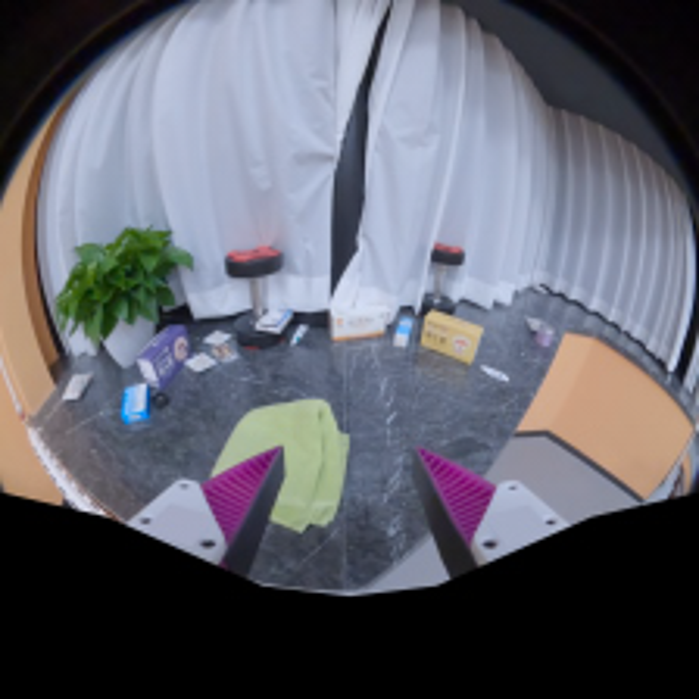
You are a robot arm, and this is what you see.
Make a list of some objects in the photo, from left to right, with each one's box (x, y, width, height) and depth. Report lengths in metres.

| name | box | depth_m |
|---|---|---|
| blue packet | [122, 384, 28, 40] | 0.489 |
| purple box | [137, 325, 53, 65] | 0.592 |
| green towel | [212, 399, 138, 135] | 0.415 |
| red and black stool | [225, 247, 59, 103] | 0.636 |
| white and orange box | [331, 306, 56, 34] | 0.799 |
| blue packet | [393, 318, 22, 28] | 0.804 |
| yellow box | [421, 312, 63, 53] | 0.752 |
| red and black stool | [421, 243, 44, 72] | 0.864 |

